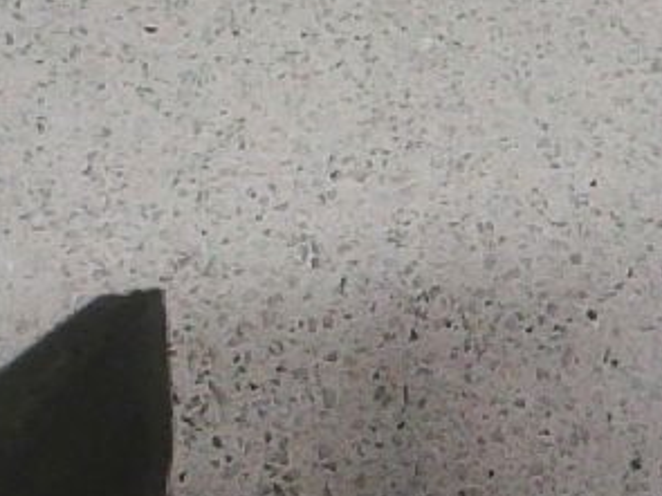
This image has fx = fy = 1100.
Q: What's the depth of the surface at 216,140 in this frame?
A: 0.268 meters
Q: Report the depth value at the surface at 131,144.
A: 0.268 meters
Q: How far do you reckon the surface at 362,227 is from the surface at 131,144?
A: 0.059 meters
